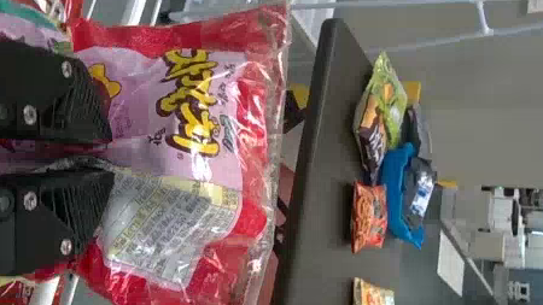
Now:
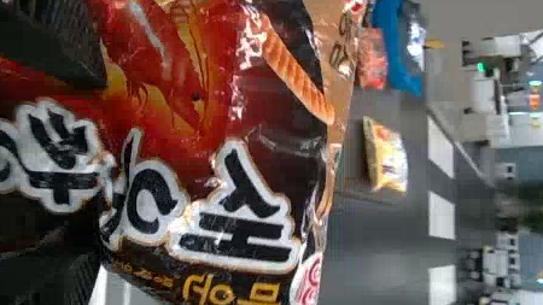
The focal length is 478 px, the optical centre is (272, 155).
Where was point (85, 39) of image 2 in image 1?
moved
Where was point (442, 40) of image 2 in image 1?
[454, 181]
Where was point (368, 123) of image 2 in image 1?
[359, 285]
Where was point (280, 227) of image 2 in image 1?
out of view
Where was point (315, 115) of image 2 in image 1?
out of view
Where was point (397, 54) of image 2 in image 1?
[400, 211]
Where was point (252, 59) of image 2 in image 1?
out of view
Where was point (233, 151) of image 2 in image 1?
out of view
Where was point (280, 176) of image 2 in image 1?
out of view
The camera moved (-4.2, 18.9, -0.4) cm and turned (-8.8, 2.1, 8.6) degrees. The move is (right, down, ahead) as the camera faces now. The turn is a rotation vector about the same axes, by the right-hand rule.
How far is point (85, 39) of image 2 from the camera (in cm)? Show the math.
Same point in image 1: it moved, so can't triangulate
Depth ~ 14.4 cm
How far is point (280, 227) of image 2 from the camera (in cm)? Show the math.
Same point in image 1: out of view, so can't triangulate
Depth ~ 15.6 cm
